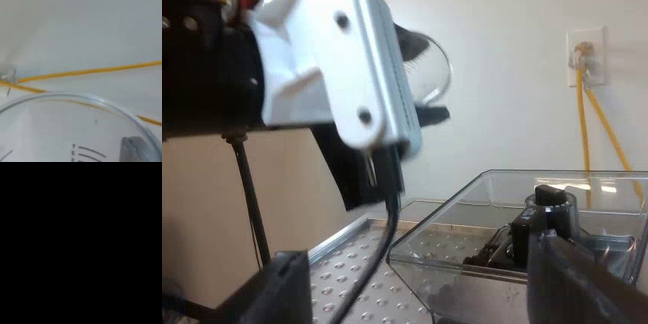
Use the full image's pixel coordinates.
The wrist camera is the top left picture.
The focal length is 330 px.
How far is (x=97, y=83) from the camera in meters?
0.918

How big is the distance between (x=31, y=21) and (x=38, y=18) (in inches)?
0.88

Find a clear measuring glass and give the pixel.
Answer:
[58,107]

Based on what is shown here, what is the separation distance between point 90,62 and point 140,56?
0.141 m

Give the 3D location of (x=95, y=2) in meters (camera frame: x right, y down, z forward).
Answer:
(0.037, -0.208, 0.883)

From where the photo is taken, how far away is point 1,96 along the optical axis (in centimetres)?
87.4

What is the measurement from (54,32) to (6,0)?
148 millimetres

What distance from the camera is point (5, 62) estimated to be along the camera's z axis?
0.867 meters

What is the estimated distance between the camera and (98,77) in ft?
3.004

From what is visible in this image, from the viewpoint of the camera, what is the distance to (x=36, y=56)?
2.887 feet

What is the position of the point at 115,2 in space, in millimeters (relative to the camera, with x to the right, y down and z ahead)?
(92, -209, 894)

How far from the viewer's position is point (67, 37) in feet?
2.908

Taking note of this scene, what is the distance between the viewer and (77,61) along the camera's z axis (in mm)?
902

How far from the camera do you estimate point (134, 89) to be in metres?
0.947

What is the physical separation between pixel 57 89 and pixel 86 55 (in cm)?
12.5
